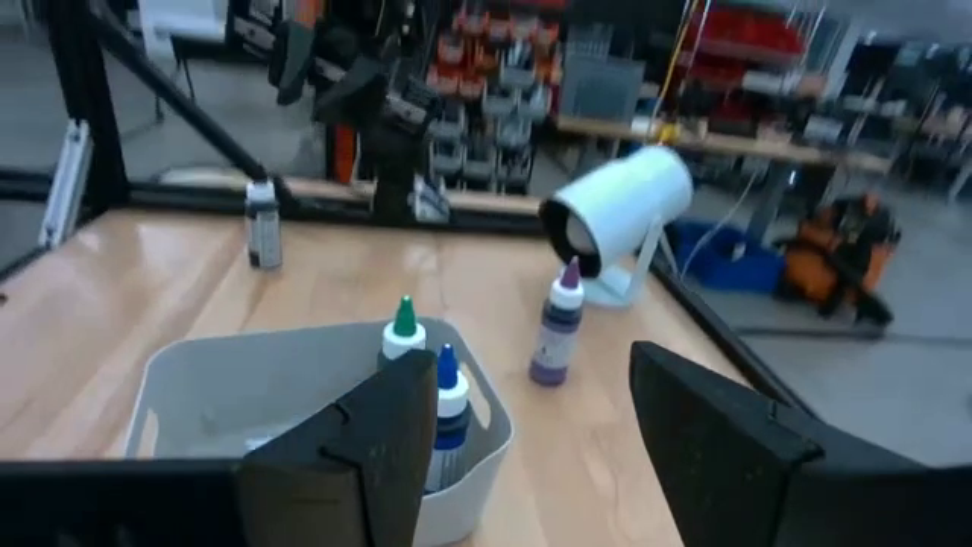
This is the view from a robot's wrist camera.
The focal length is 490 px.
<question>Looking at the white cylinder at (632, 192), how wide is it, in metres?</question>
<answer>0.090 m</answer>
<question>Need the farther of the white cylinder at (632, 192) and the purple-capped bottle from the camera.</question>
<answer>The white cylinder</answer>
<question>Tell me the distance between the purple-capped bottle at (565, 303) and the white cylinder at (632, 192). Give it in metres.</question>
<answer>0.195 m</answer>
<question>Whats the length of the white cylinder at (632, 192)
Give it in metres.</question>
<answer>0.158 m</answer>
<question>From this vantage point, how far off is the bin at (234, 388), in metres?</question>
<answer>0.339 m</answer>
